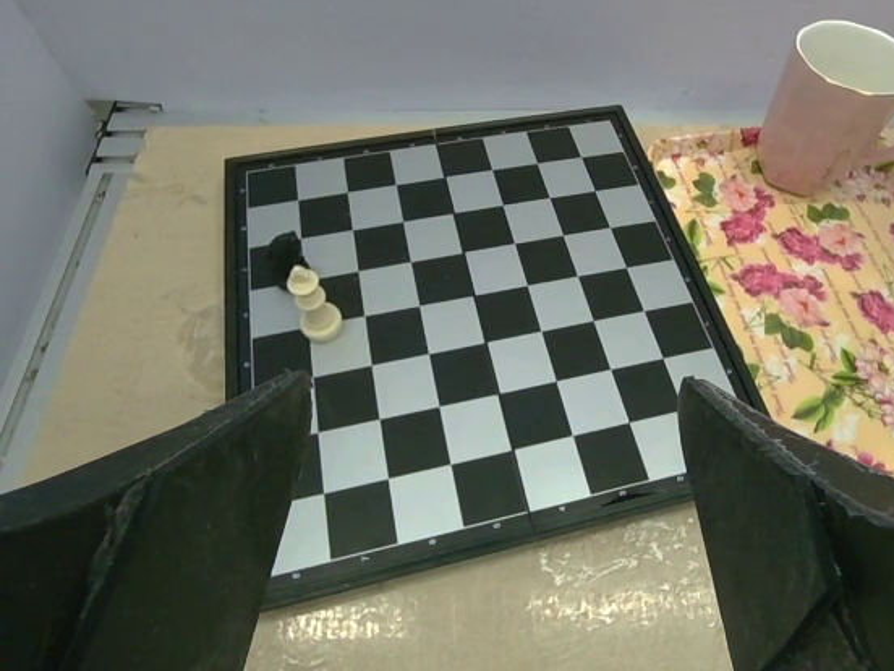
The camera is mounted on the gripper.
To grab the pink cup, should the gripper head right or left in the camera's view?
right

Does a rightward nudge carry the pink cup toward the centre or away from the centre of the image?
away from the centre

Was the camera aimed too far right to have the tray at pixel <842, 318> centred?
no

